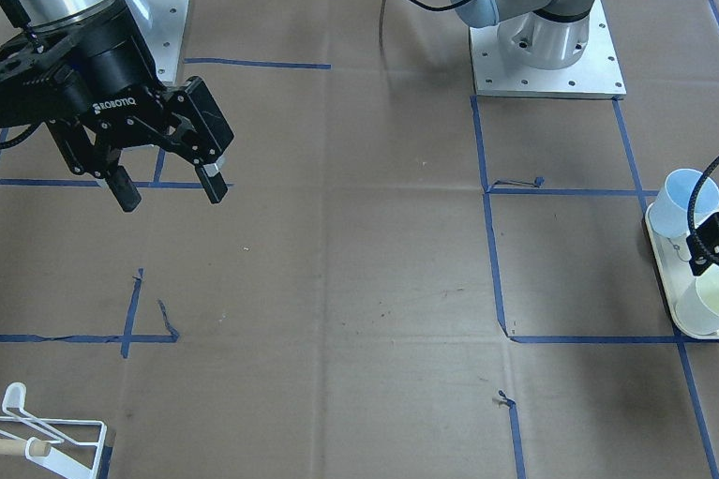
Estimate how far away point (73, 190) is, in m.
0.947
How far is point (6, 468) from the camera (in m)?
0.755
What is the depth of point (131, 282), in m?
0.881
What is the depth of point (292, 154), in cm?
99.8
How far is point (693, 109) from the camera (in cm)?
108.9
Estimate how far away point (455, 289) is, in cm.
90.2
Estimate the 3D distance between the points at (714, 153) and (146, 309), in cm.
88.9
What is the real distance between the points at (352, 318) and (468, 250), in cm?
19.6
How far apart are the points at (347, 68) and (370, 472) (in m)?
0.649
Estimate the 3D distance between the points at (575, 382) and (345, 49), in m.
0.656
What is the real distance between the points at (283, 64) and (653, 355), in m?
0.723
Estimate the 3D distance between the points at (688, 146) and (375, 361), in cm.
62.2
